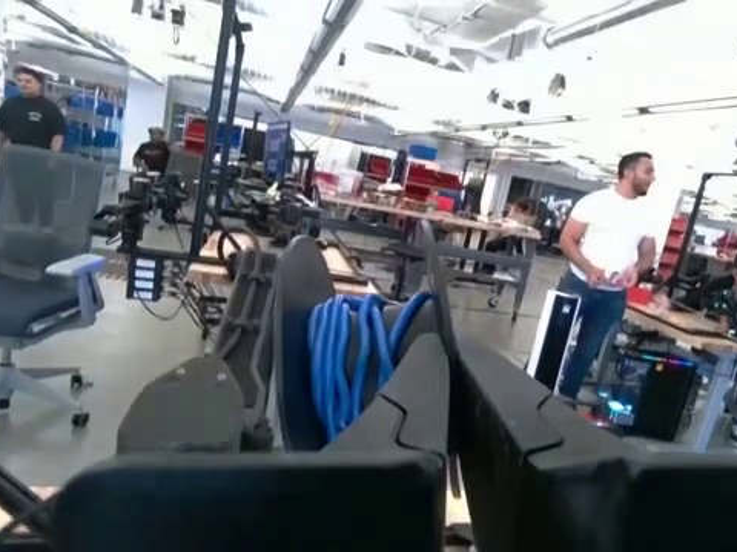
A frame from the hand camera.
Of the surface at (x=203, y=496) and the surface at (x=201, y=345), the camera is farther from the surface at (x=201, y=345).
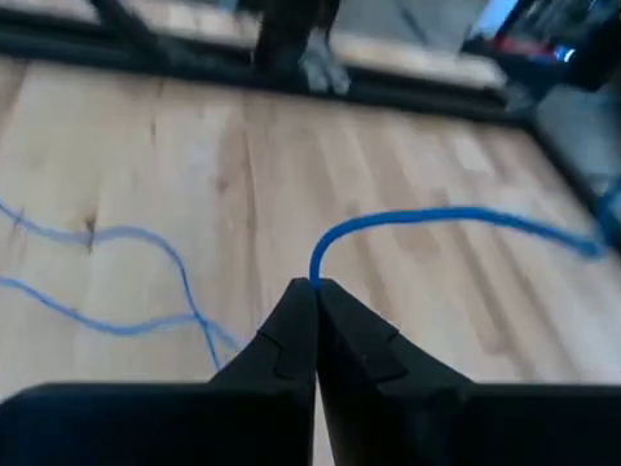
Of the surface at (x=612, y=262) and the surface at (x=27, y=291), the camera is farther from the surface at (x=612, y=262).
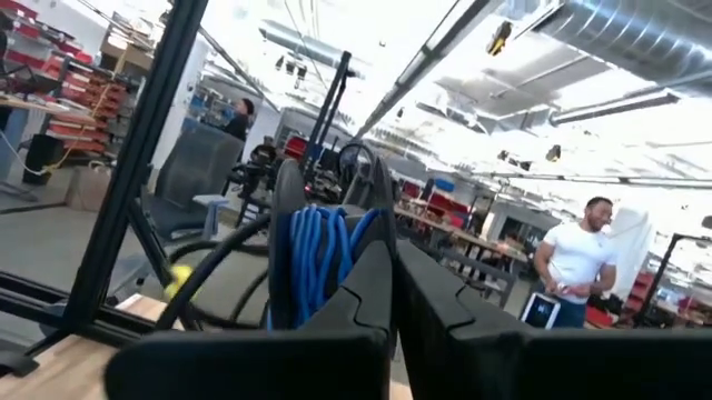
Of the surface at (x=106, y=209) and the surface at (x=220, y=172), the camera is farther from the surface at (x=220, y=172).
